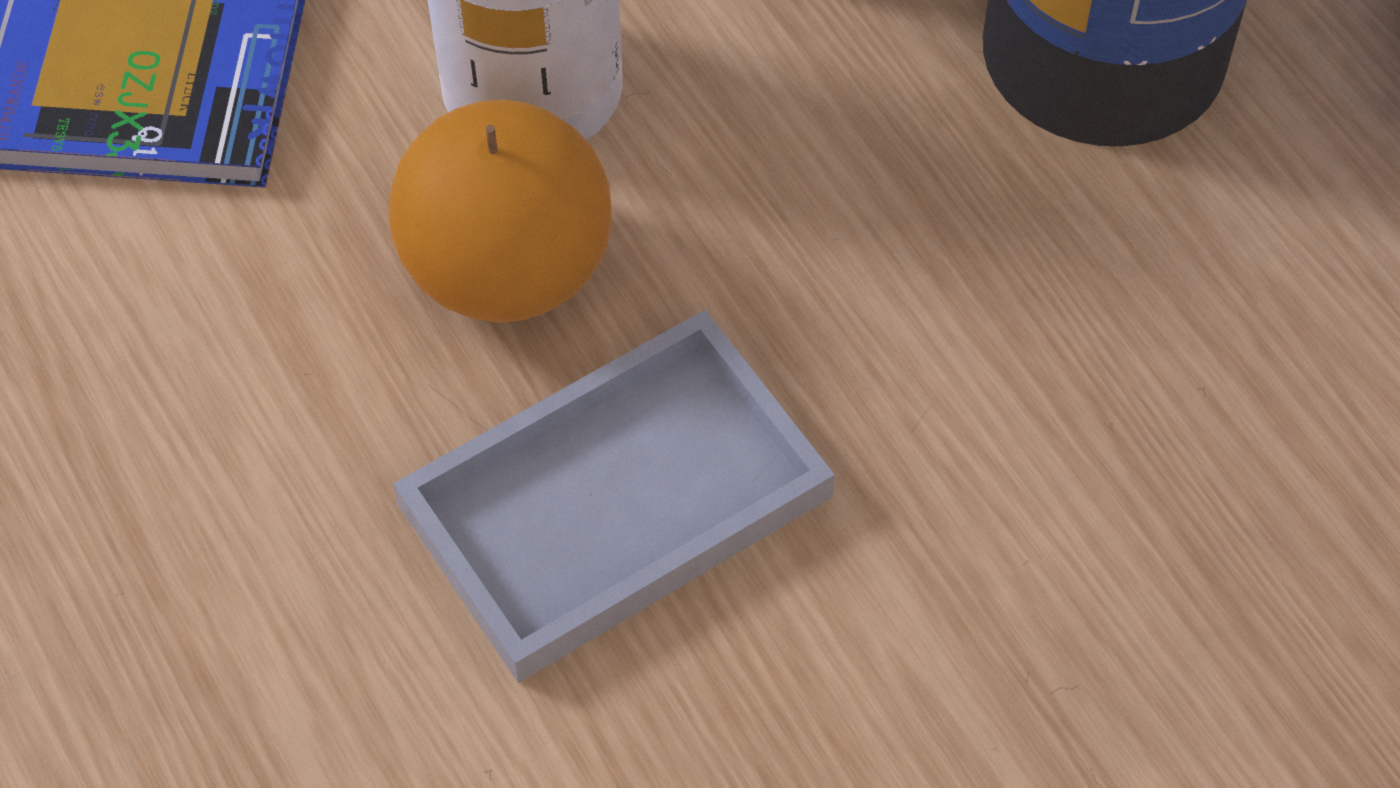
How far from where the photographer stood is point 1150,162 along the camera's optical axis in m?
0.765

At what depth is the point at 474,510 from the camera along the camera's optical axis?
2.304 feet

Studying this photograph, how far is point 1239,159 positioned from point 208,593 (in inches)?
13.02

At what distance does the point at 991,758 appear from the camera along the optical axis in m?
0.667

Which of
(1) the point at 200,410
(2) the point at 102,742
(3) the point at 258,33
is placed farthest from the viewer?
(3) the point at 258,33

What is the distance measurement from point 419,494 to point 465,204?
0.263 feet

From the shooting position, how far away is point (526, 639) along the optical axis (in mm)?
671

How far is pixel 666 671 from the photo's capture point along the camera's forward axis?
680 mm

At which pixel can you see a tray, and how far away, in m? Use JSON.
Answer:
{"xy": [613, 493], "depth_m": 0.705}

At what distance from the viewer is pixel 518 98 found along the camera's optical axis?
74.3cm

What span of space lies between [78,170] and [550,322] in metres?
0.154

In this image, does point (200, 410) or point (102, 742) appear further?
point (200, 410)

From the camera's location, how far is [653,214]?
0.756 meters

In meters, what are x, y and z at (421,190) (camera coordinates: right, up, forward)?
(-0.077, 0.056, 0.698)

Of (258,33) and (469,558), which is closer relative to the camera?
(469,558)

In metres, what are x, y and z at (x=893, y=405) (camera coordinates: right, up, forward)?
(0.055, -0.003, 0.722)

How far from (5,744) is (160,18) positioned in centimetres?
23.7

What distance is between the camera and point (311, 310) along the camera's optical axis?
0.740 meters
